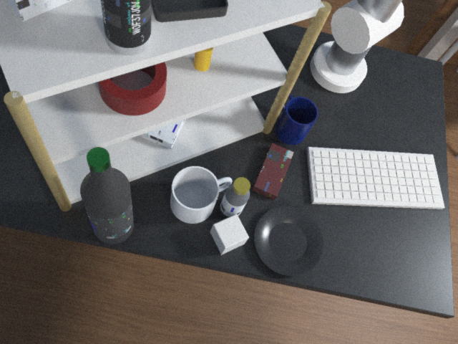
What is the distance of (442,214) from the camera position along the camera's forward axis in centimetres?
100.3

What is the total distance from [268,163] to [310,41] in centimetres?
29.9

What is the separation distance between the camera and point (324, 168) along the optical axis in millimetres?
983

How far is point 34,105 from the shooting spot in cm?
73.6

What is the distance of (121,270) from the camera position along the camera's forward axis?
1719 mm

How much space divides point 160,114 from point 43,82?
24.2 cm

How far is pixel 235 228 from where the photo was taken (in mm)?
860

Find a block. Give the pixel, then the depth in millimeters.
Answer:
[229,233], 853 millimeters

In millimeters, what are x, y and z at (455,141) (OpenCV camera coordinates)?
(1108, -149, 2222)

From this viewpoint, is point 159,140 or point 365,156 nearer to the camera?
point 159,140

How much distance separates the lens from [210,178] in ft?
2.903

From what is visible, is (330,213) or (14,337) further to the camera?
(14,337)

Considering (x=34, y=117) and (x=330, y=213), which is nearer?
(x=34, y=117)

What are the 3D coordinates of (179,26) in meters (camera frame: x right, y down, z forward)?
(-0.067, -0.199, 0.621)

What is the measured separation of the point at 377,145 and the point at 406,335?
1084 mm

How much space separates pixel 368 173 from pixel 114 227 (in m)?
0.555

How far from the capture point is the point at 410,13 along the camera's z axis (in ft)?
8.325

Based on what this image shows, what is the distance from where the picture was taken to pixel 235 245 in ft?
2.845
